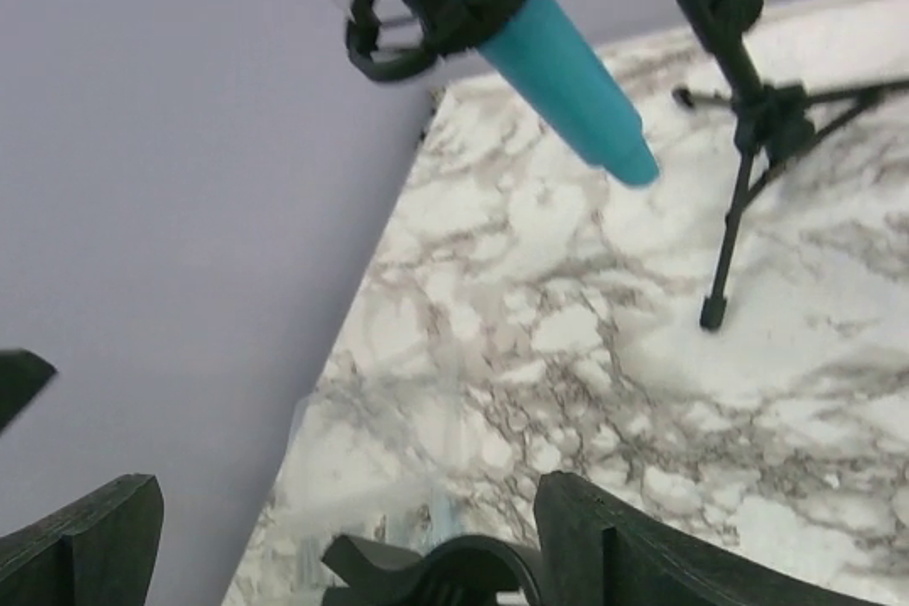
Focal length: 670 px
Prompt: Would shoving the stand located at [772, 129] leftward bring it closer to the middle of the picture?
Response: yes

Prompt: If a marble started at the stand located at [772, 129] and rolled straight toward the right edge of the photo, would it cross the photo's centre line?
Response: no

